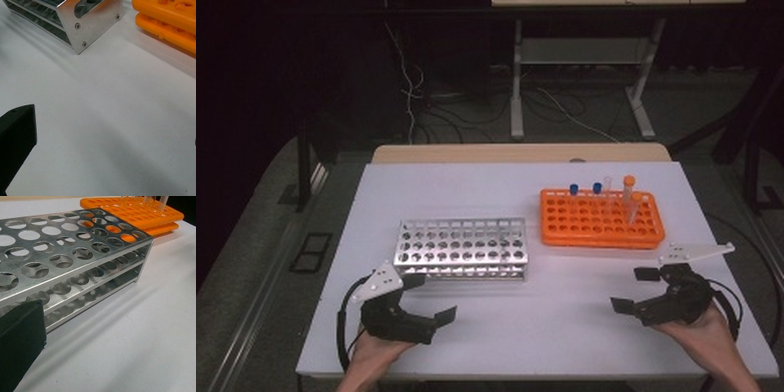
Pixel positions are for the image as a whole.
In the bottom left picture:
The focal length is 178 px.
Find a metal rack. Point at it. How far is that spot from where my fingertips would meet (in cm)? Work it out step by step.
Where the fingertips would meet: at (130, 305), depth ~ 11.4 cm
Metal rack: at (43, 261), depth ~ 14.0 cm
Forward = object depth - fingertip depth = 14.0 - 11.4 = 2.6 cm
Right of the fingertips ~ -6.6 cm
Down from the fingertips ~ -3.4 cm
Distance = sqrt(forward**2 + right**2 + down**2) = sqrt(2.6**2 + (-6.6)**2 + (-3.4)**2) = 7.9 cm
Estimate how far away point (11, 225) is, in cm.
17.8
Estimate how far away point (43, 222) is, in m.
0.196
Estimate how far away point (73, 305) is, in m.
0.187
